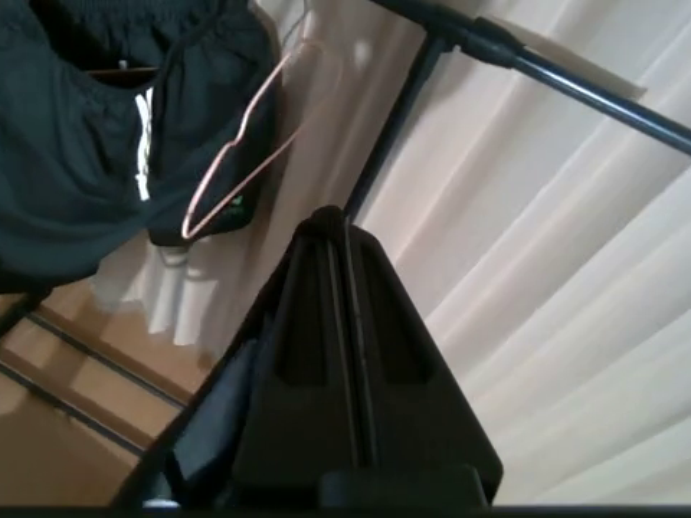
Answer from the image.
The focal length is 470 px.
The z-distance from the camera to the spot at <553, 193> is 0.802 m.
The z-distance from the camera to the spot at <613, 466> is 1.155 m.
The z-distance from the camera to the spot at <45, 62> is 0.485 m.
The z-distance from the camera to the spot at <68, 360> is 1.244 m.
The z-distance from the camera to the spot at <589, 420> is 1.100 m.
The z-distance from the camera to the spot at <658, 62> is 0.647 m.
